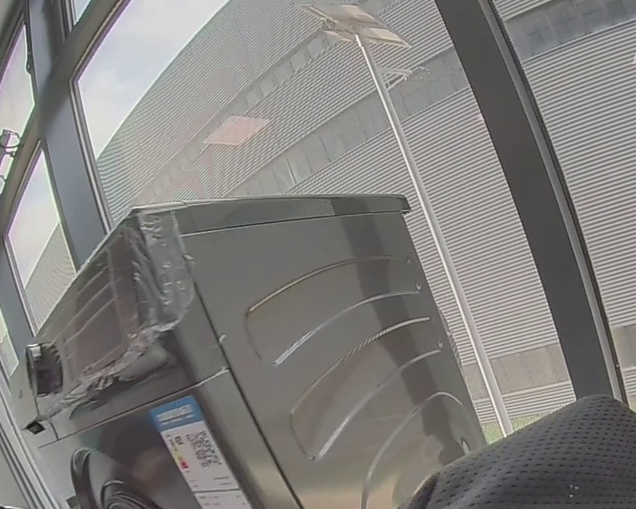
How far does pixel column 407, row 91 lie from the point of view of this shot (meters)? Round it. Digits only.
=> 0.84
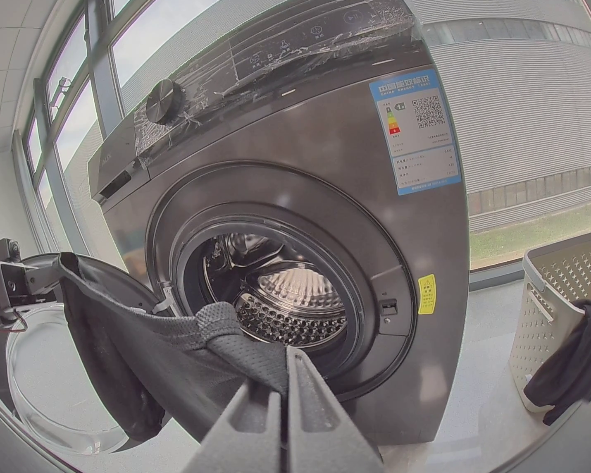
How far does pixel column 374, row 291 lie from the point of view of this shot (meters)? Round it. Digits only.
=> 0.25
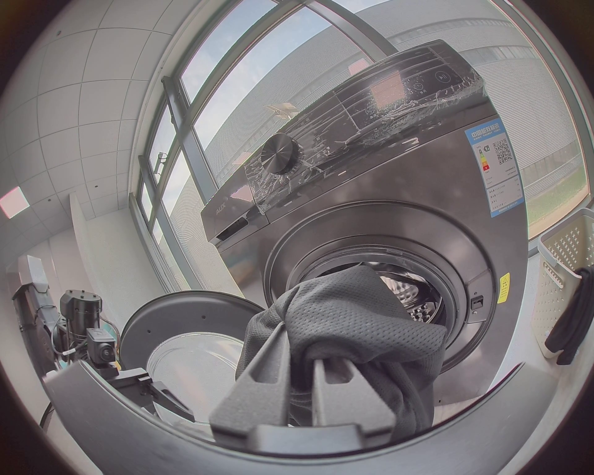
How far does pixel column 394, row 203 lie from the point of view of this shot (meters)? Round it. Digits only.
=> 0.18
